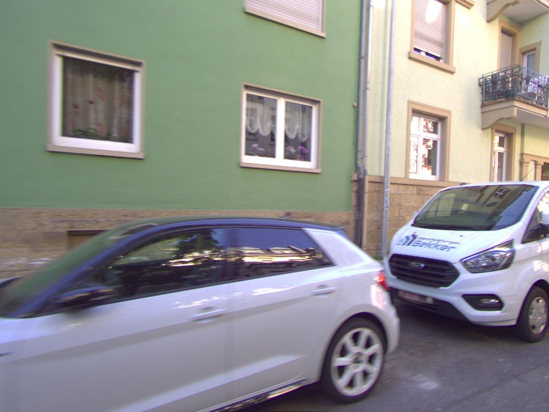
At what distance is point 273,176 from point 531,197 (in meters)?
4.58

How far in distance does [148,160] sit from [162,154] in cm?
25

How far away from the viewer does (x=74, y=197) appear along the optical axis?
18.5 ft

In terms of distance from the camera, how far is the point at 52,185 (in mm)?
5525

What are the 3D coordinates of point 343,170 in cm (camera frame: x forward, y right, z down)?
(810, 167, -84)

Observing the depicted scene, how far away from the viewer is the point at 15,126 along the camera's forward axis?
17.4ft

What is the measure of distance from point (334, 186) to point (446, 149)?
169 inches

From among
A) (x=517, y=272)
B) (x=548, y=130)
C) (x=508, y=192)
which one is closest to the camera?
(x=517, y=272)

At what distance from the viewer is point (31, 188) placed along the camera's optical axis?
5408 mm

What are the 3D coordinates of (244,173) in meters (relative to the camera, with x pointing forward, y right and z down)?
(6.95, -0.61, -0.64)

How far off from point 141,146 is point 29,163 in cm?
160

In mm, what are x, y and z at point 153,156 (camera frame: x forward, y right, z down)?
(6178, -2137, -856)

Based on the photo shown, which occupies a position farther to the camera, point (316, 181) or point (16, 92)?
point (316, 181)

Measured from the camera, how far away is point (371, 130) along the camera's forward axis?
8.47m

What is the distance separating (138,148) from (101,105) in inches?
40.1

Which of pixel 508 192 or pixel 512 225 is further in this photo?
pixel 508 192

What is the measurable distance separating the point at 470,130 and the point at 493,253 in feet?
26.8

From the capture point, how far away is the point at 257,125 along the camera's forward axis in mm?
7489

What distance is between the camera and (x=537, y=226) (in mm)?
3897

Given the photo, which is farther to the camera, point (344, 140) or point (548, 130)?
point (548, 130)

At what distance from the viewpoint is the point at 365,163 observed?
846cm

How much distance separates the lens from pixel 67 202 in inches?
220

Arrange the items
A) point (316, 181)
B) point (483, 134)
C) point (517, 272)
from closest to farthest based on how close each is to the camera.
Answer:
1. point (517, 272)
2. point (316, 181)
3. point (483, 134)
